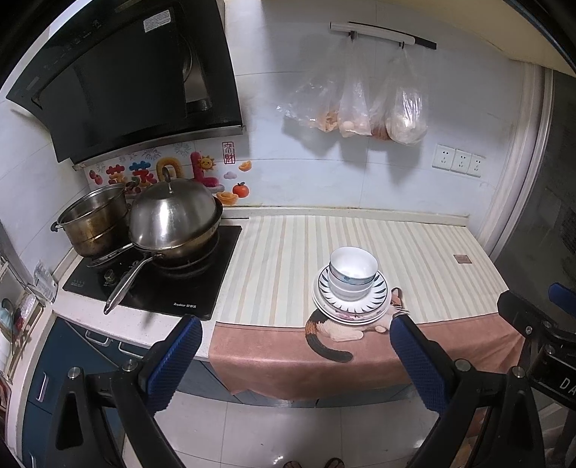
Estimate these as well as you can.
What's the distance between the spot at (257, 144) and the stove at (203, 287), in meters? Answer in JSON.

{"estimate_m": 0.477}

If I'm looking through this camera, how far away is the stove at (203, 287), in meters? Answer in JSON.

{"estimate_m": 0.597}

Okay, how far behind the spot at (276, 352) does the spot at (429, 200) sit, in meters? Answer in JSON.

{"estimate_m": 0.343}

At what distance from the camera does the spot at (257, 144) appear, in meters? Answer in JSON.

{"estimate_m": 0.724}

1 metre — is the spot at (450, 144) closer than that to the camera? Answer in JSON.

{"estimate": true}

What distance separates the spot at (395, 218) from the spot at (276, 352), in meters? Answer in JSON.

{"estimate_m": 0.678}

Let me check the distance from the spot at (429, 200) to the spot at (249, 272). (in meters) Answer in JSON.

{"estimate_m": 0.736}

